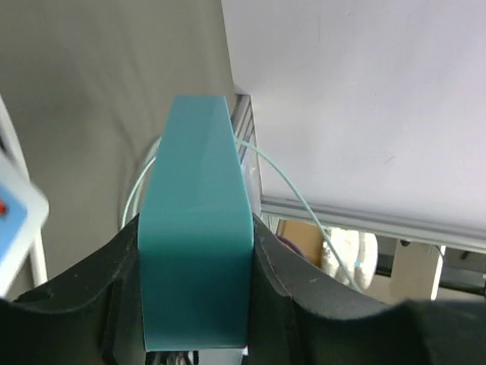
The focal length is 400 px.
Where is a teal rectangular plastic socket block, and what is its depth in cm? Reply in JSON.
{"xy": [196, 229], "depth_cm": 10.5}
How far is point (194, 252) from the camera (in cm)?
10.4
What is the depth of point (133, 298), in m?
0.100
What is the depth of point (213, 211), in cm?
11.0
